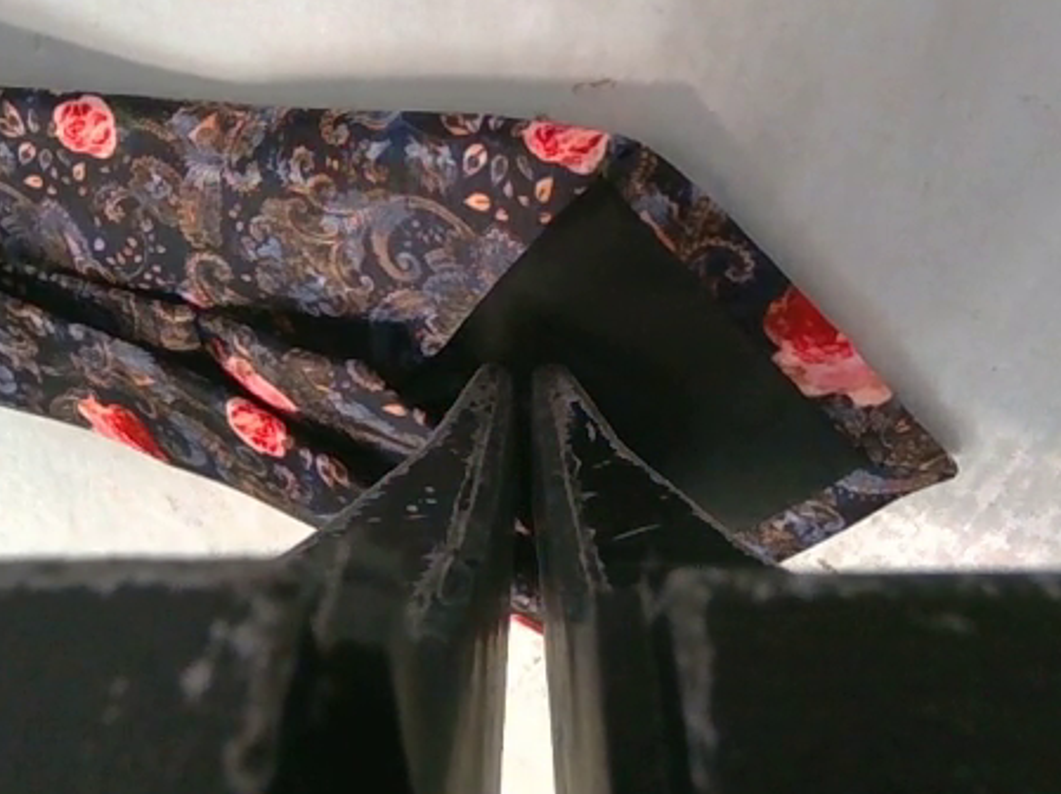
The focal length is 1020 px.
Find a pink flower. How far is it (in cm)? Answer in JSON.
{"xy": [821, 362], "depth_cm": 12.3}
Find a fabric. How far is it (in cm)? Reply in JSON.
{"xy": [173, 272], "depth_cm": 16.5}
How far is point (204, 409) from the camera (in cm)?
17.3
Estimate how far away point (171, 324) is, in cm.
17.0
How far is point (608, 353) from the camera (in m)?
0.13
